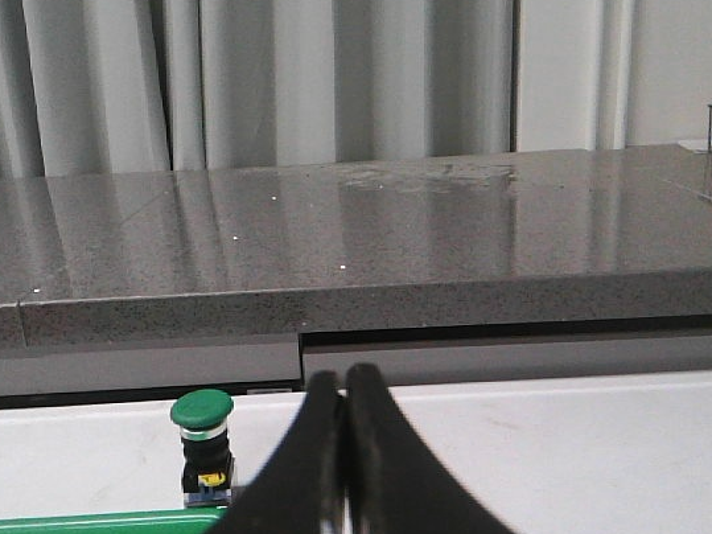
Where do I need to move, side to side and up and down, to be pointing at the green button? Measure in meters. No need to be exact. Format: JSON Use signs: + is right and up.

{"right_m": -0.09, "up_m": -0.19}

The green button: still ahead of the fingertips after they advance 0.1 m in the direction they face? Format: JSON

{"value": true}

